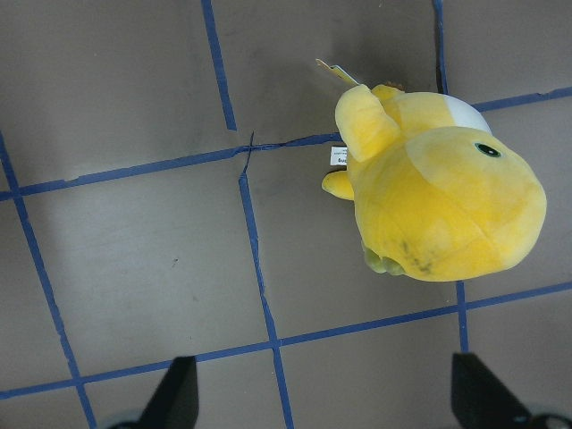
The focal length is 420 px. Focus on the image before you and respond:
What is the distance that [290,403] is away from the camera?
52.9 centimetres

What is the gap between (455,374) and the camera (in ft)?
0.466

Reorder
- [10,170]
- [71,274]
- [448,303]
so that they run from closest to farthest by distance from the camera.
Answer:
[10,170] → [71,274] → [448,303]

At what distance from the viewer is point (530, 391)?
546 millimetres

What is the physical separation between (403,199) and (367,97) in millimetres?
107

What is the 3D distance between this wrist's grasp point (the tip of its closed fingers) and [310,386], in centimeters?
39.8

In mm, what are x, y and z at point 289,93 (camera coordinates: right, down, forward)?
(2, -132, 446)

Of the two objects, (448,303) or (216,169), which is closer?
(216,169)

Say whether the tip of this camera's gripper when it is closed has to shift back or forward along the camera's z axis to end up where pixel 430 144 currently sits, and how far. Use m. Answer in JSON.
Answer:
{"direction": "forward", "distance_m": 0.112}

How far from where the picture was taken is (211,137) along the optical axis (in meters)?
0.451

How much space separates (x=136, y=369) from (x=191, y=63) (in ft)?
1.197

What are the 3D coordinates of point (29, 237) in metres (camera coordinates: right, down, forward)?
(-0.290, 0.024, 0.465)

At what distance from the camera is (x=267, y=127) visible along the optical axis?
452 millimetres

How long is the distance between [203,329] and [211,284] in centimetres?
5.8

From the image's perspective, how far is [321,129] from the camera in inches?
17.96

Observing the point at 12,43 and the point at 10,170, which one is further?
the point at 10,170

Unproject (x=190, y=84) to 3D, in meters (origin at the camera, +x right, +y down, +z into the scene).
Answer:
(-0.102, -0.139, 0.438)

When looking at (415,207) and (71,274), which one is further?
(71,274)

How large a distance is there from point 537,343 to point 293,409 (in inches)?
12.80

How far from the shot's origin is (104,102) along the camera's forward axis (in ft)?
1.434

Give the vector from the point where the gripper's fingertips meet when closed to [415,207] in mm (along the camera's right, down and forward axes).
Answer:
(71, -63, 108)

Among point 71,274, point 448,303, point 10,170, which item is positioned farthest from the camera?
point 448,303

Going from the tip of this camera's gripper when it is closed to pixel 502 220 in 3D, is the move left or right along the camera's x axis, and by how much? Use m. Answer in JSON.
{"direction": "right", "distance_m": 0.120}

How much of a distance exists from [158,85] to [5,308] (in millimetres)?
315

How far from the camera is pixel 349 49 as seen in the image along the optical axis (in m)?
0.440

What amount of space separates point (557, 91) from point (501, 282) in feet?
0.757

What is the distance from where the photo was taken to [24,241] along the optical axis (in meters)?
0.465
